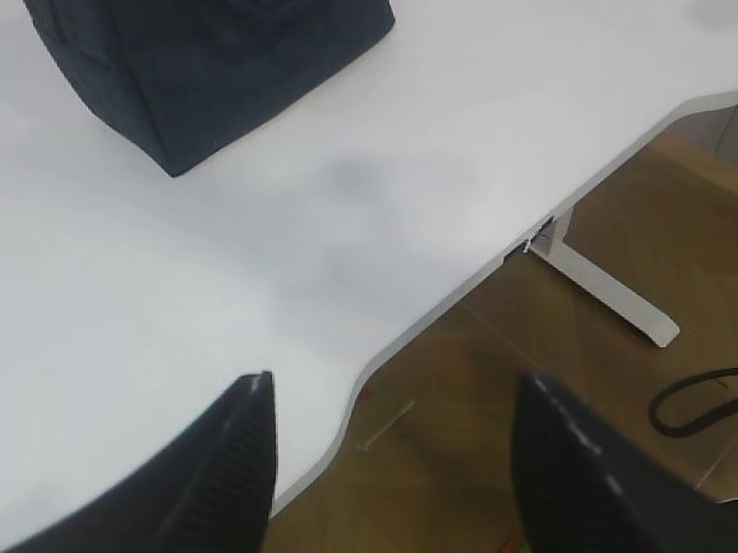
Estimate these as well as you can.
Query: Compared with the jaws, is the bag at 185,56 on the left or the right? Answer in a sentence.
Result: The answer is left.
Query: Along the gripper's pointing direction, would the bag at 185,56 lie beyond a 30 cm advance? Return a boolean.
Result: false
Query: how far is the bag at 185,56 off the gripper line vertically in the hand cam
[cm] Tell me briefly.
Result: 5.4 cm up.
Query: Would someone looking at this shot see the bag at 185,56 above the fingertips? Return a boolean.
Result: True.
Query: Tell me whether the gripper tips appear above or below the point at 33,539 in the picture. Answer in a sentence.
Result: In the picture, the gripper tips are above the point at 33,539.
